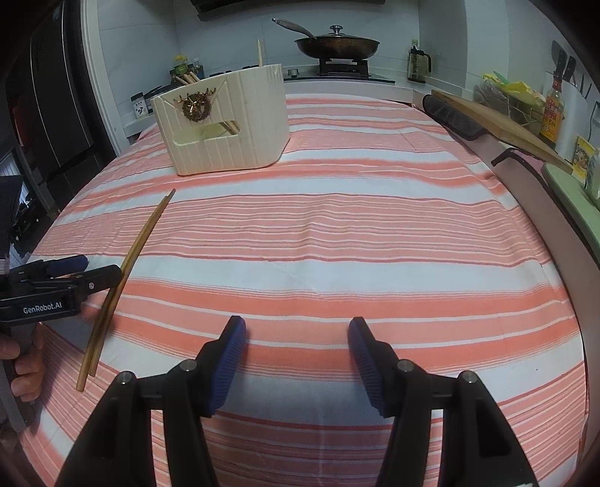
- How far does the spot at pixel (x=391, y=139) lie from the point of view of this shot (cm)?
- 29 centimeters
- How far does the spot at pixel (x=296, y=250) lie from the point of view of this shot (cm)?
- 17 centimeters
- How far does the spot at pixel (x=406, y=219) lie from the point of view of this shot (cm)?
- 18 centimeters
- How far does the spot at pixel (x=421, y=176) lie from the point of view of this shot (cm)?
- 22 centimeters
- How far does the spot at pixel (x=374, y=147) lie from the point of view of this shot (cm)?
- 27 centimeters
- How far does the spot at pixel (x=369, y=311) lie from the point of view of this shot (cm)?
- 13 centimeters
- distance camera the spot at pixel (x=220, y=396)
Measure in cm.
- 7 centimeters
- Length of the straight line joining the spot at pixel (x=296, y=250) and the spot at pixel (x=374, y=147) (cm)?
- 21 centimeters
